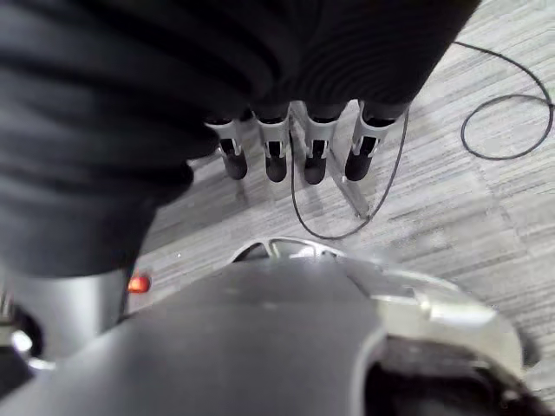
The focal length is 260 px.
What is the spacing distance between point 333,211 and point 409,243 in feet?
0.577

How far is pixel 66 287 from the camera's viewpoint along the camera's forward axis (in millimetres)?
81

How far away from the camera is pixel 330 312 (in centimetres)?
11.8

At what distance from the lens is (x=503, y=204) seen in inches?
19.89

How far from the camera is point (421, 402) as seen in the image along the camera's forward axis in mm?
104

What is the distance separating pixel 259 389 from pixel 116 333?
0.060 meters

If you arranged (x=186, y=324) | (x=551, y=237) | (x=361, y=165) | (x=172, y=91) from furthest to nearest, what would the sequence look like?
(x=551, y=237) → (x=361, y=165) → (x=186, y=324) → (x=172, y=91)

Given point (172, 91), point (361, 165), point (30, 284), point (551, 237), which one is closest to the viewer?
point (172, 91)

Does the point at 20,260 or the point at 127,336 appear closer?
the point at 20,260

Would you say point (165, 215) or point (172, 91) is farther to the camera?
point (165, 215)

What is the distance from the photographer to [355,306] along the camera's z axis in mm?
125

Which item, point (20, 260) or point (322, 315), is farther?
point (322, 315)

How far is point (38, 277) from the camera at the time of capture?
0.074m

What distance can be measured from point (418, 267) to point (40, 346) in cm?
58.3

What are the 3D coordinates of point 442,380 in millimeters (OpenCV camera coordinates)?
(72, 68, 109)

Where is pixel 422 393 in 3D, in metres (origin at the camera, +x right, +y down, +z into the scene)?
(0.062, 0.071, 0.106)

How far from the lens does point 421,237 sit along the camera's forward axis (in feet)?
1.788

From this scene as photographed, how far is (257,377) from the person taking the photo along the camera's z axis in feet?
0.278

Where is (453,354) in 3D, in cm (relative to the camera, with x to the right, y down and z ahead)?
(8.7, 6.5, 12.4)

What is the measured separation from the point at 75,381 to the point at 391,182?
63.1 centimetres

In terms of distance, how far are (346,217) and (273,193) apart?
19.9 cm

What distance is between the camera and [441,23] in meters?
0.061

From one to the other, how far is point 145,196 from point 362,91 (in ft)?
0.238
